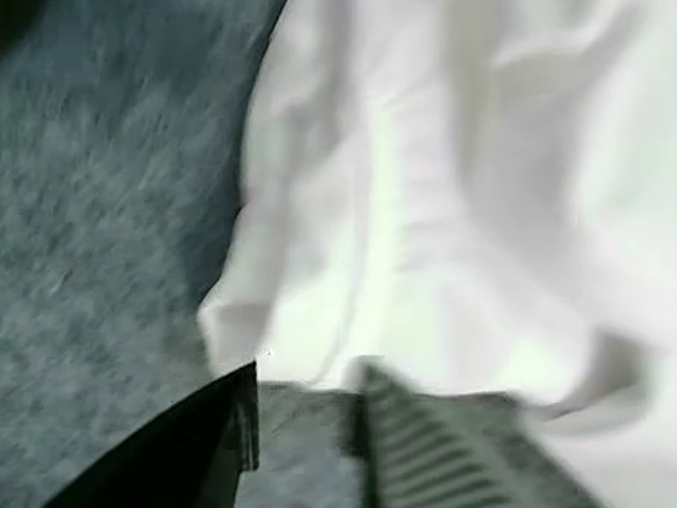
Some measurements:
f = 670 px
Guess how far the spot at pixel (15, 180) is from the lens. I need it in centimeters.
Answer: approximately 16.9 cm
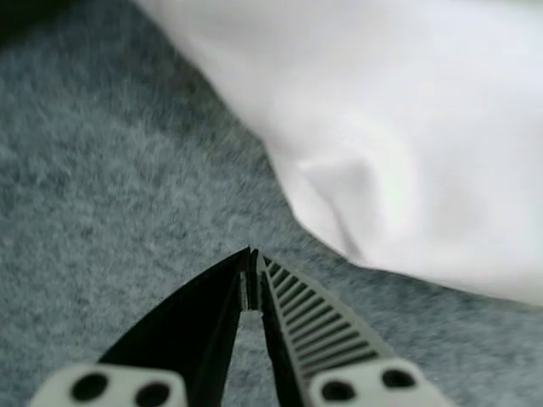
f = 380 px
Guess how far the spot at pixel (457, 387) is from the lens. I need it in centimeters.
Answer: approximately 20.4 cm
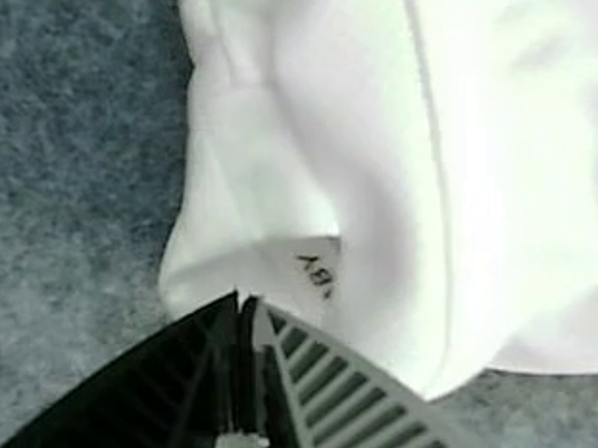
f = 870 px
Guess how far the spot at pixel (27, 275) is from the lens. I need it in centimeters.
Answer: approximately 13.4 cm
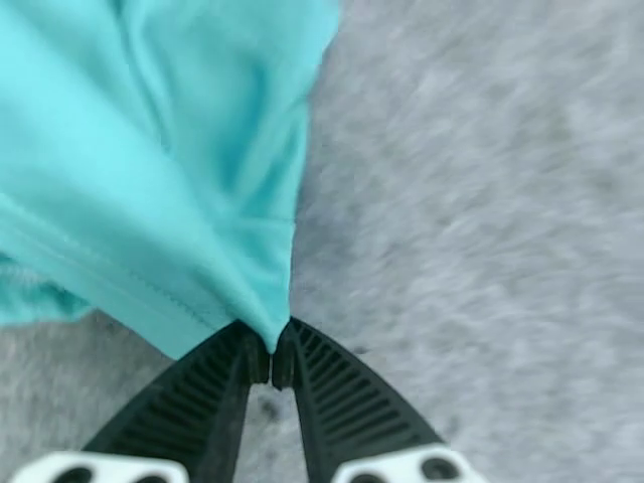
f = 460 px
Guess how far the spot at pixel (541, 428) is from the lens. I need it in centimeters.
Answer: approximately 13.8 cm
